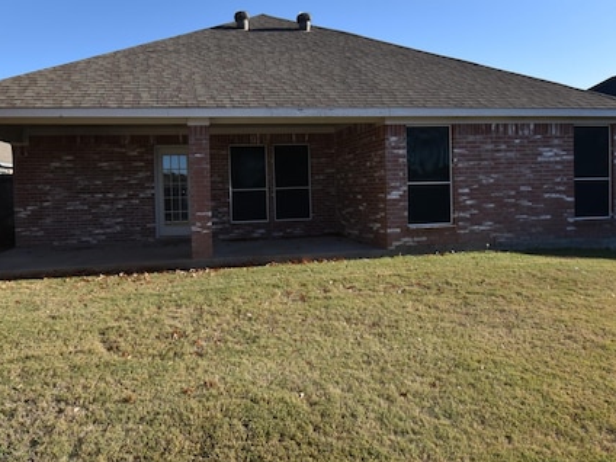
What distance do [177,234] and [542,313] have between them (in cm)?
838

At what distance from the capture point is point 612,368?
4649mm

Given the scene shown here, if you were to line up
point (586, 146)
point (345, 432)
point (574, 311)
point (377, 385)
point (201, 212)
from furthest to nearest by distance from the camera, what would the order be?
point (586, 146), point (201, 212), point (574, 311), point (377, 385), point (345, 432)

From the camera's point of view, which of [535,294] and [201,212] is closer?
[535,294]

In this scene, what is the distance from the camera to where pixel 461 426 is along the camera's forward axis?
3.63 meters

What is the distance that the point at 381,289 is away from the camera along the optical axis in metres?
6.70

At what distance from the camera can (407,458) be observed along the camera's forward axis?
3234 mm

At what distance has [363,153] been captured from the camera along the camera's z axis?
35.3 ft

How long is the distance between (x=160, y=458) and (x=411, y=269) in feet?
18.0

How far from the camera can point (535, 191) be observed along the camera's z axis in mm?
10662

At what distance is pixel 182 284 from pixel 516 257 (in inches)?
228

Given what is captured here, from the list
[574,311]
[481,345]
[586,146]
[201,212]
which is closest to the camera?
[481,345]

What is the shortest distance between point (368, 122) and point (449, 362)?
655cm

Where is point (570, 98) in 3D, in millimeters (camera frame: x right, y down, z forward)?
(5438, -2814, 10717)

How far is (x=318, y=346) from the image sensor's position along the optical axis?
192 inches

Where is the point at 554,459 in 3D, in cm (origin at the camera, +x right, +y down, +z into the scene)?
(152, 143, 332)

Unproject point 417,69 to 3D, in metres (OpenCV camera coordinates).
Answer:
(2.50, -3.77, 11.40)

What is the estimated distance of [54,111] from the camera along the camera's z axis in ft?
24.8

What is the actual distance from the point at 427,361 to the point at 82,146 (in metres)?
9.40

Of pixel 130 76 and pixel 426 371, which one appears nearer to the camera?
pixel 426 371

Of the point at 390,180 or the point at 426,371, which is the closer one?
the point at 426,371

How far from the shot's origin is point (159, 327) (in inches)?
203

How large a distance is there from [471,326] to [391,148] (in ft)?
16.0
